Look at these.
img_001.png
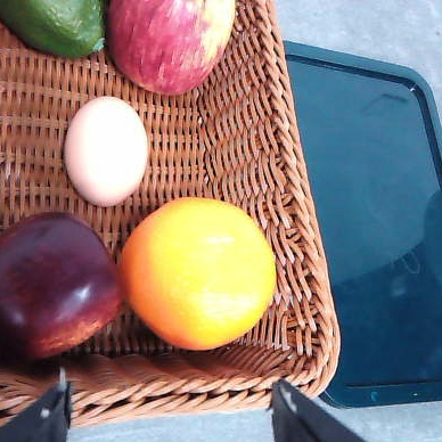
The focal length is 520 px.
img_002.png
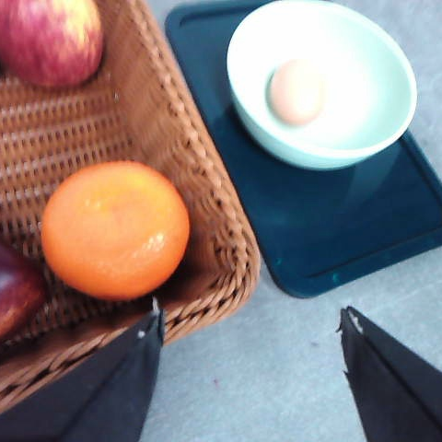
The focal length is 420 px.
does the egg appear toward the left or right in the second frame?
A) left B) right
B)
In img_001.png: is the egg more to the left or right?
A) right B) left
B)
